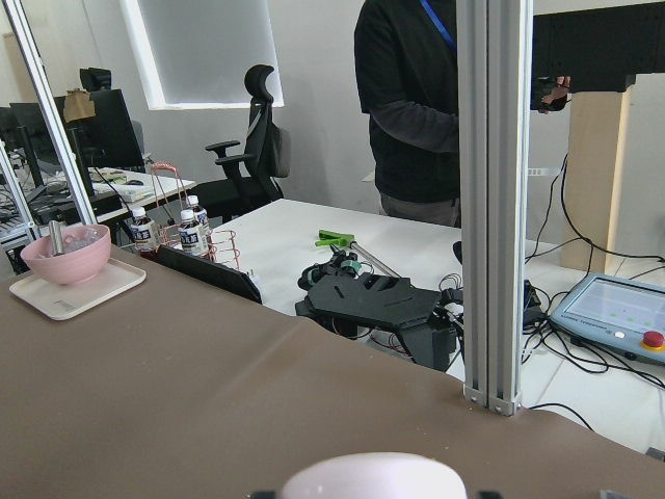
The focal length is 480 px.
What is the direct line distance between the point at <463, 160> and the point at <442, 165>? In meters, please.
0.952

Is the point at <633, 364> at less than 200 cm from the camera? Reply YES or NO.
YES

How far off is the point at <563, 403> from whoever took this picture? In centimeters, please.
74.9

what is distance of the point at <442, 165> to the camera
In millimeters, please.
1429

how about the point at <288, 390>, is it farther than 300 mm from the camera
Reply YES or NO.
YES

